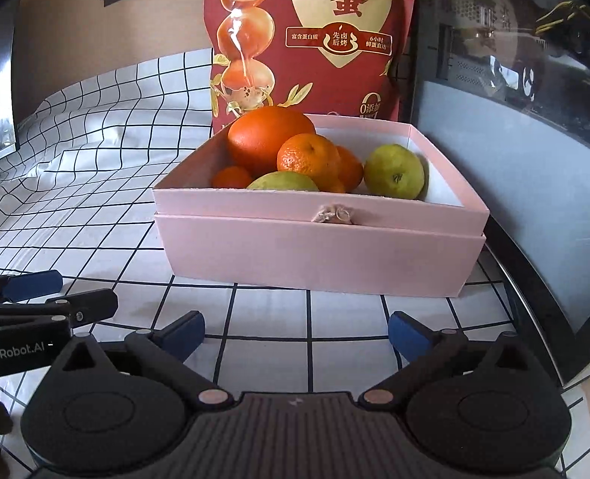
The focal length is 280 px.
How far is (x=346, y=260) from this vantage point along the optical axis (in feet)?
0.517

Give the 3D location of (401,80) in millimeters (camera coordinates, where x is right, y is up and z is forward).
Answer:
(137, 207, 301)

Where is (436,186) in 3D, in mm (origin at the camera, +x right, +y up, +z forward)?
(121, 46, 215)

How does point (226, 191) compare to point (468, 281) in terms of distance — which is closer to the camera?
point (226, 191)

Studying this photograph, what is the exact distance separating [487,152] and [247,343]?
0.739ft

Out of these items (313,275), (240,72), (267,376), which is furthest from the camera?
(240,72)

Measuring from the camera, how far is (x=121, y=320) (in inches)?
5.98

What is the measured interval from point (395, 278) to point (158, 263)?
17.0 cm

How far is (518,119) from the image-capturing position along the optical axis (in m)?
0.134

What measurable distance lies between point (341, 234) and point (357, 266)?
0.025 meters

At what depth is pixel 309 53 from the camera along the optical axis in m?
0.263

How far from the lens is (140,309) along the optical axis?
161 millimetres

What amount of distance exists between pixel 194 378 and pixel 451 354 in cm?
7.3

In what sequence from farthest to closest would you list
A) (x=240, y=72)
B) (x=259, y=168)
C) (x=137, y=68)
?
(x=137, y=68)
(x=240, y=72)
(x=259, y=168)

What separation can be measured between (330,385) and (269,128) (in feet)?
0.627

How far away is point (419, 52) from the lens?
0.278 m

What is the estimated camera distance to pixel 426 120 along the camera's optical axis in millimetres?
294

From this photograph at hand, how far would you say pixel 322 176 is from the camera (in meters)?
0.193

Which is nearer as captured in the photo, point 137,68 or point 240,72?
point 240,72

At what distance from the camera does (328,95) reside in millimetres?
285

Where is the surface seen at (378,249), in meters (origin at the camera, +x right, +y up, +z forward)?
(0.046, -0.006, 0.150)

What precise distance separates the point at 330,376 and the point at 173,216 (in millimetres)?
123
